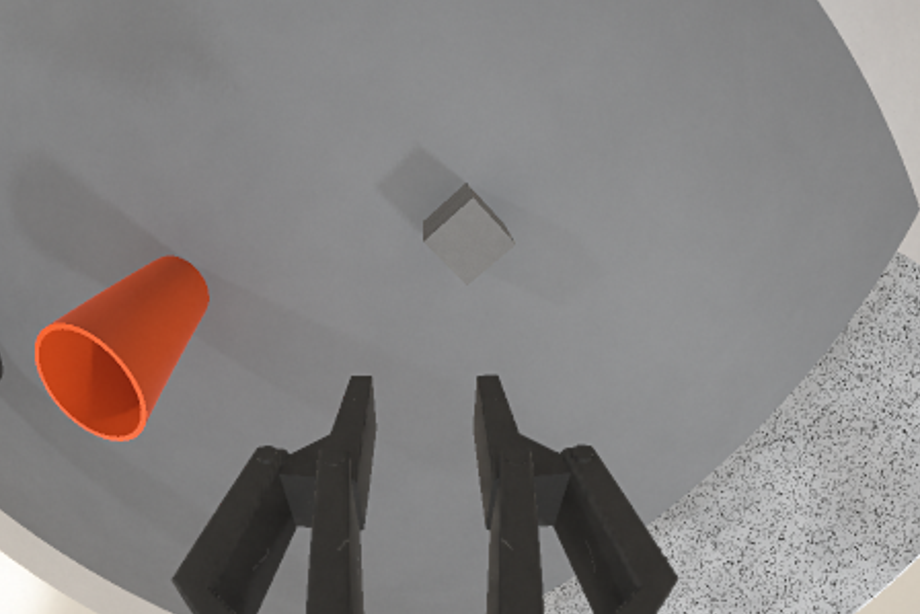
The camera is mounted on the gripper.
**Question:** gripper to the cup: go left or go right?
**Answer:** left

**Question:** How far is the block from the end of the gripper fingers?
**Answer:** 11.8 centimeters

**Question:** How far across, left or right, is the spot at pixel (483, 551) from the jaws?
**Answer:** right 6.0 centimeters

